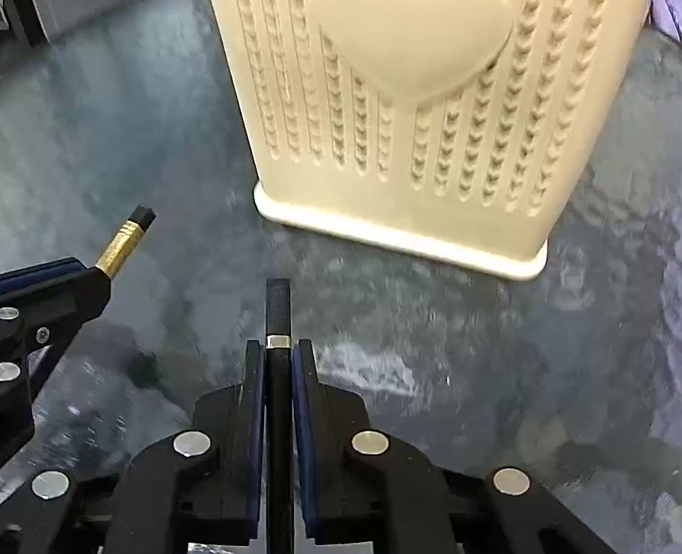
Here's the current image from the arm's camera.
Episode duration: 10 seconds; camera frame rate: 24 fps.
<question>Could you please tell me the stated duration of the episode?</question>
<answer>The stated episode duration is 10 seconds.</answer>
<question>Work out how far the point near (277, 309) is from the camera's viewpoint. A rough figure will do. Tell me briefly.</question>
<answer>Depth: 14 centimeters.</answer>
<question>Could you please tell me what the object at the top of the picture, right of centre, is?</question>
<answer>A cream plastic container.</answer>
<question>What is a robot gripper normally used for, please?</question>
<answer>It is normally used for grasping and holding objects.</answer>
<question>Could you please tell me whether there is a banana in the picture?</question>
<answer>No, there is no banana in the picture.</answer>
